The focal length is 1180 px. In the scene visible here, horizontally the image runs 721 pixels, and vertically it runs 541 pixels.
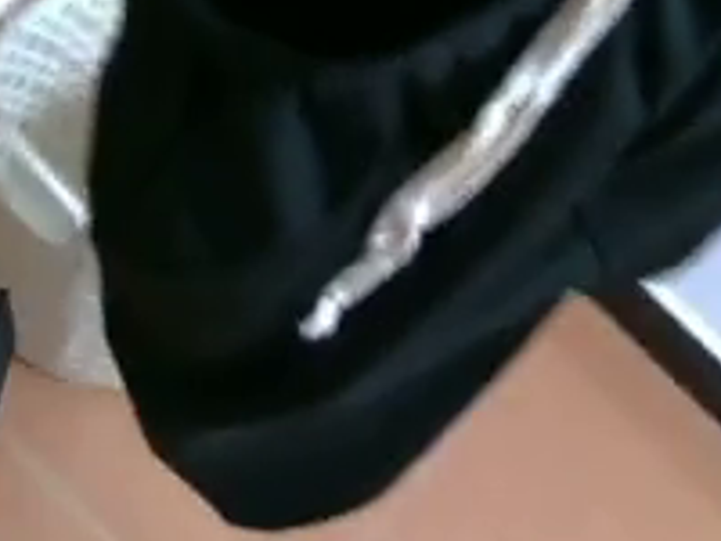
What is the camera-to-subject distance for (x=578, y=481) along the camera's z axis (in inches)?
64.35

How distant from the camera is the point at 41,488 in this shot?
1.274 metres

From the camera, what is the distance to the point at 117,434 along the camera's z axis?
4.427ft

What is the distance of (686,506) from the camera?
5.586 feet

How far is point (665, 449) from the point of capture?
5.714 ft

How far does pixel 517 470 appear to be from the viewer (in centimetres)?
159.2

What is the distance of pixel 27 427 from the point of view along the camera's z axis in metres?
1.306
